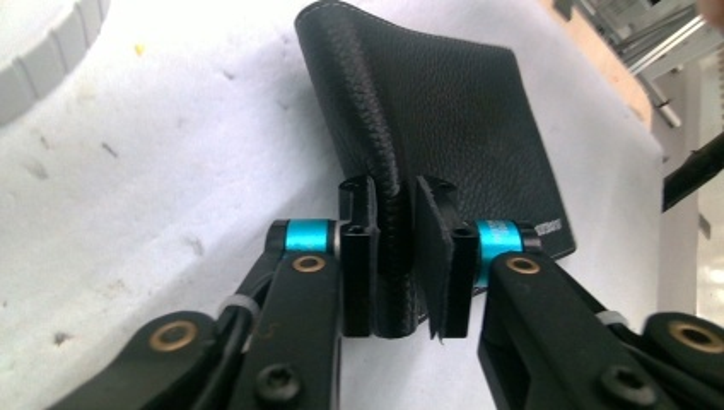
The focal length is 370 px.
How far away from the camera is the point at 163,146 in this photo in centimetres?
9.9

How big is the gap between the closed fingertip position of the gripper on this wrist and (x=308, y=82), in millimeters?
61

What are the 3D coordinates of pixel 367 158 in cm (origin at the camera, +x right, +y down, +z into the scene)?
(0.1, -1.2, 9.5)

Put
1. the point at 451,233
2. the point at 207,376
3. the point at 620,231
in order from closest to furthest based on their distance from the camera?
the point at 207,376
the point at 451,233
the point at 620,231

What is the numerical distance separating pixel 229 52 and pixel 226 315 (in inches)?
3.60

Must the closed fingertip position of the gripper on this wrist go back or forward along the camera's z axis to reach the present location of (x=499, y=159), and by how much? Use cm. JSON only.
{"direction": "forward", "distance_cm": 2.7}

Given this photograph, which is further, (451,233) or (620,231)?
(620,231)

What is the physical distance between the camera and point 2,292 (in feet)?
0.244

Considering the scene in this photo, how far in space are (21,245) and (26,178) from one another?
15 millimetres

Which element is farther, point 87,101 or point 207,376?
point 87,101

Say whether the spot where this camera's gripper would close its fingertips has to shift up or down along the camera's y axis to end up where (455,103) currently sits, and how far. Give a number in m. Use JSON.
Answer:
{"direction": "up", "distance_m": 0.044}

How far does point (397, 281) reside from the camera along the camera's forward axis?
3.57 inches

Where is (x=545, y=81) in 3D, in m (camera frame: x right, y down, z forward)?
(0.108, -0.073, 0.217)

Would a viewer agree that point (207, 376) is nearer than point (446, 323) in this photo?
Yes

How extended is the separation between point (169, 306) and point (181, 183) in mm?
32

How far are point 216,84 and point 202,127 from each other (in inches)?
0.63

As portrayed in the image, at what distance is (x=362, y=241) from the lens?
76 mm

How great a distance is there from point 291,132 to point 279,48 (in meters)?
0.033

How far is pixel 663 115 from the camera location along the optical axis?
73.00 inches

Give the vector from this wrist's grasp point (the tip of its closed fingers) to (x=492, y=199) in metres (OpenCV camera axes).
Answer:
(0.036, -0.010, 0.016)

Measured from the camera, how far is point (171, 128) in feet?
0.335

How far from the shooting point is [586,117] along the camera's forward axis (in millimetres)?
228

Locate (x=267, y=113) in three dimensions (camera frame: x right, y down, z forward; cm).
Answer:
(-3.0, -2.9, 11.9)

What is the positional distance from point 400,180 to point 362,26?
0.150 feet

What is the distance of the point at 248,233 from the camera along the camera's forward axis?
0.103 meters

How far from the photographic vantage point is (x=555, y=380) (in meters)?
0.048

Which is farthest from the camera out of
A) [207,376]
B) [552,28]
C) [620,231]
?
[552,28]
